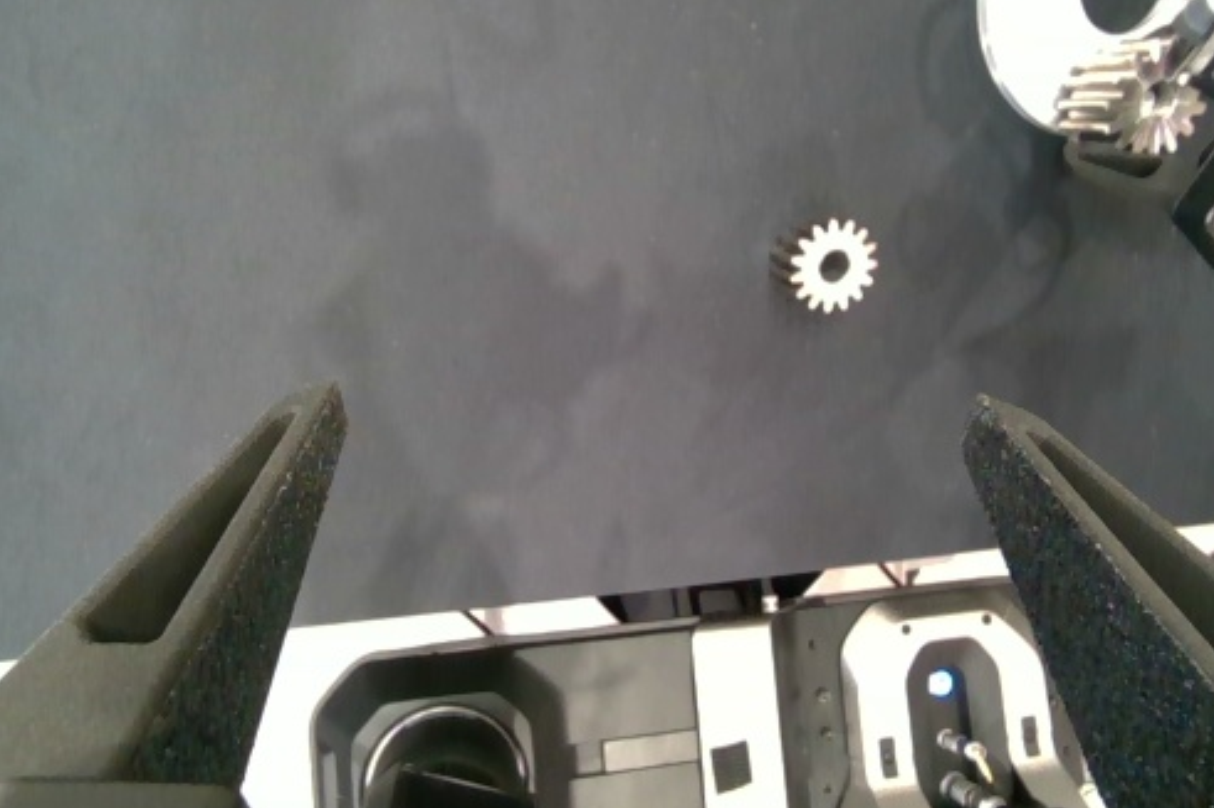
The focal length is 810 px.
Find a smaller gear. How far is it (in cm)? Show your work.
Location: (822, 263)
Endpoints: (791, 287), (873, 242)
Span in pixels = √((873 − 791)² + (287 − 242)²) = 94 px
Actual span ≈ 4.2 cm
Distance from the camera = focal length × actual span / span in pixels = 810 × 4.2 / 94 = 36.2 cm
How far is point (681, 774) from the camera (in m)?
0.494
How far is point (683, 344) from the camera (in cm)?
38.9
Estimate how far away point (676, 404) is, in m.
0.399
